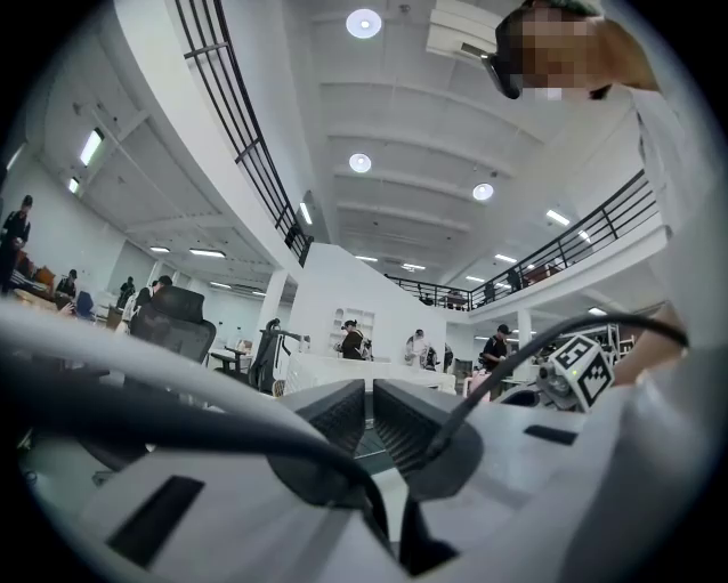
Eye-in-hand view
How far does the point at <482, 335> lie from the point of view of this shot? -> Its depth is about 6567 millimetres.
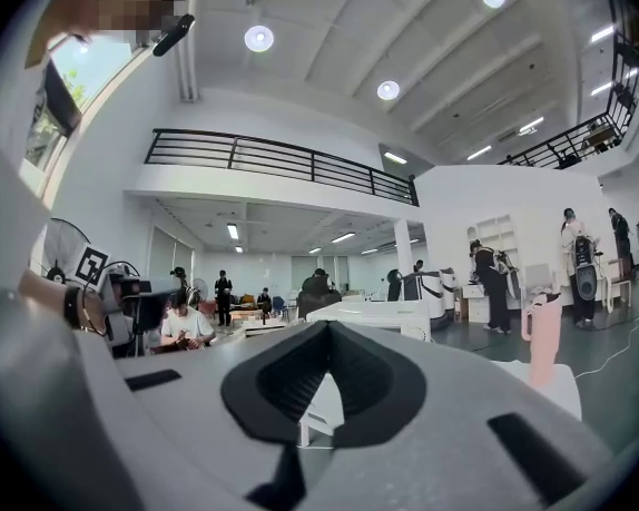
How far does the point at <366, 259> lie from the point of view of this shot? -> Its depth is about 8335 millimetres.
